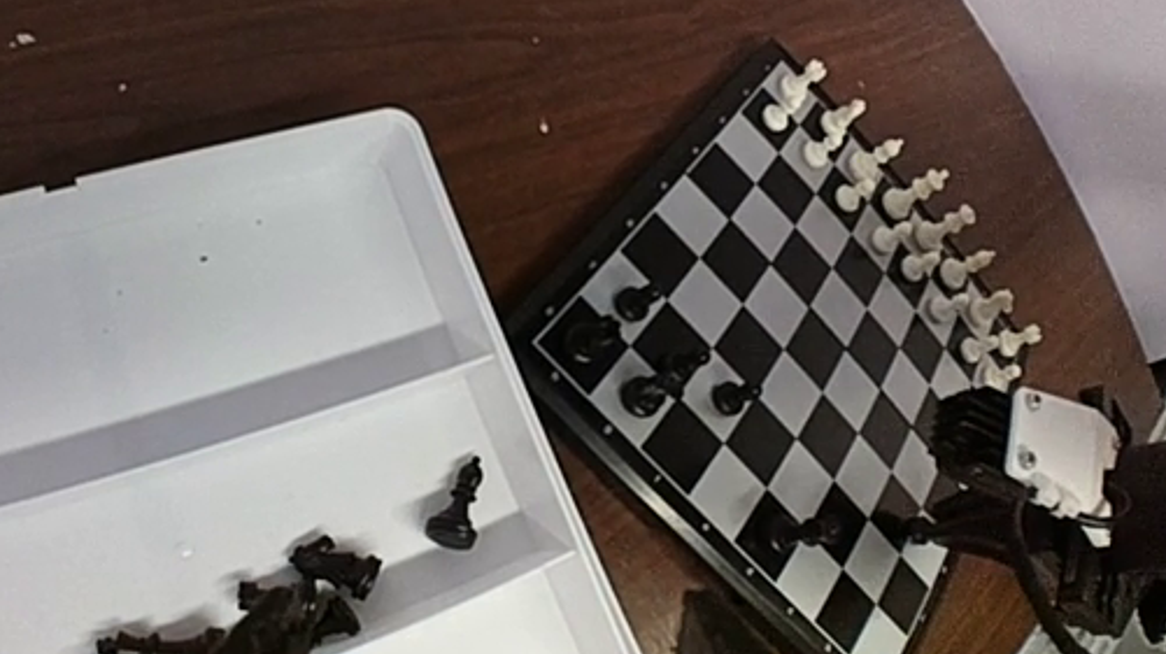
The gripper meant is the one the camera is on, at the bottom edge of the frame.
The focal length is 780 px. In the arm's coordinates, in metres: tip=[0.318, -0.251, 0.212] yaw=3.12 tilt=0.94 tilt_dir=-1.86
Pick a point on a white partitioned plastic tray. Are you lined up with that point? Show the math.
White partitioned plastic tray: at (38, 415)
Where the gripper would land if it went straight down: (307, 596)
Offset right in the picture ≈ -0.107 m
Offset up in the picture ≈ 0.054 m
Picture right, in the arm's axes = (cos(yaw), sin(yaw)) = (cos(3.12), sin(3.12)) = (-1.000, 0.022)
Picture up, in the arm's axes = (-sin(yaw), cos(yaw)) = (-0.022, -1.000)
Move = offset right × picture right + offset up × picture up = -0.107 × (-1.000, 0.022) + 0.054 × (-0.022, -1.000) = (0.106, -0.056) m
Target = tip + move = (0.318, -0.251) + (0.106, -0.056) = (0.424, -0.307) m
Distance to move = √(0.106² + (-0.056)²) = 0.120 m
Lined up (within 0.02 m)? 0.120 ≥ 0.02, so no
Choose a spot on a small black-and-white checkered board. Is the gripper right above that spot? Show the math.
Small black-and-white checkered board: at (773, 280)
Where the gripper would land if it went straight down: (307, 596)
Offset right in the picture ≈ 0.215 m
Offset up in the picture ≈ 0.152 m
Picture right, in the arm's axes = (cos(yaw), sin(yaw)) = (cos(3.12), sin(3.12)) = (-1.000, 0.022)
Picture up, in the arm's axes = (-sin(yaw), cos(yaw)) = (-0.022, -1.000)
Move = offset right × picture right + offset up × picture up = 0.215 × (-1.000, 0.022) + 0.152 × (-0.022, -1.000) = (-0.218, -0.147) m
Target = tip + move = (0.318, -0.251) + (-0.218, -0.147) = (0.100, -0.398) m
Distance to move = √((-0.218)² + (-0.147)²) = 0.263 m
Lined up (within 0.02 m)? 0.263 ≥ 0.02, so no
